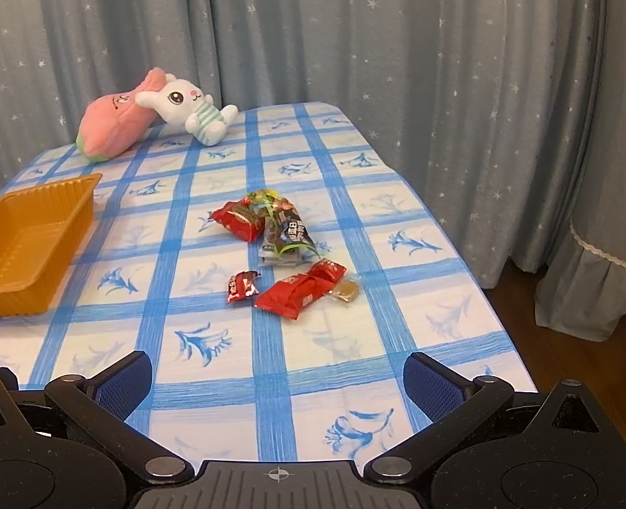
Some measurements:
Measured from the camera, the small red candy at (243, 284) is 39.1 centimeters away.
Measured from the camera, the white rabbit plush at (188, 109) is 67.4 centimeters away.
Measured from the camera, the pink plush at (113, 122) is 66.4 centimeters away.
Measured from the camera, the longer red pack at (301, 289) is 37.5 centimeters away.
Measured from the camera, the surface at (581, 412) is 6.8 centimeters away.
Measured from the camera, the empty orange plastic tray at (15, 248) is 49.0 centimeters away.
